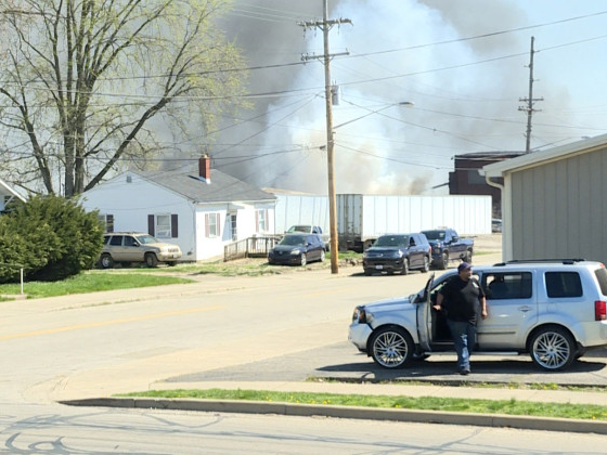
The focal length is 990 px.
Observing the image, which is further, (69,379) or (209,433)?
(69,379)

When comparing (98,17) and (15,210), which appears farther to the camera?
(98,17)

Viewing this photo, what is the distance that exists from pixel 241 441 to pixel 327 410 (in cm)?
168

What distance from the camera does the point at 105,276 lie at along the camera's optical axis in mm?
37485

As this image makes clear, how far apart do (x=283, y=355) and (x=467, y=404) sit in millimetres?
6293

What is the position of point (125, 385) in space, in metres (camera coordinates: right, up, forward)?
(-2.59, -2.29, 14.44)

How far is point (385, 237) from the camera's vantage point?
4197 cm

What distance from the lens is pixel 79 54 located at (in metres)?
50.5

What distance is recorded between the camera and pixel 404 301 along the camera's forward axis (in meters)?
14.8

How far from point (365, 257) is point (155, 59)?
1804 centimetres

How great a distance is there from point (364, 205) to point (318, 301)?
26072 mm

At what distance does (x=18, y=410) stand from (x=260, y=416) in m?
3.17

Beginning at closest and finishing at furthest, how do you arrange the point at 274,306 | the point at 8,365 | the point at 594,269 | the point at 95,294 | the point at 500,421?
the point at 500,421 < the point at 594,269 < the point at 8,365 < the point at 274,306 < the point at 95,294

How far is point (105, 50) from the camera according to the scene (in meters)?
51.3

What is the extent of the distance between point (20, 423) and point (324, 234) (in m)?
46.7

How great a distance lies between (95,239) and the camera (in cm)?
3706

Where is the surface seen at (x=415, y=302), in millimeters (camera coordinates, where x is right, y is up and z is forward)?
(1660, -1115, 14563)

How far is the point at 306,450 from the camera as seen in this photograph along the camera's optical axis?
947cm

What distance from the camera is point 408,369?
14613mm

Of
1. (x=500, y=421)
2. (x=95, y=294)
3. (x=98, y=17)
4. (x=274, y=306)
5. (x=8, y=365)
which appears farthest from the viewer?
(x=98, y=17)

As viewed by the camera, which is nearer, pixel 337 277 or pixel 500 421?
pixel 500 421

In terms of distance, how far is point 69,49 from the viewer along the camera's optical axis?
1969 inches

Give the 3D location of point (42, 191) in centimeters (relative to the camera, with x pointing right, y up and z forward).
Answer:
(-1411, 197, 5396)
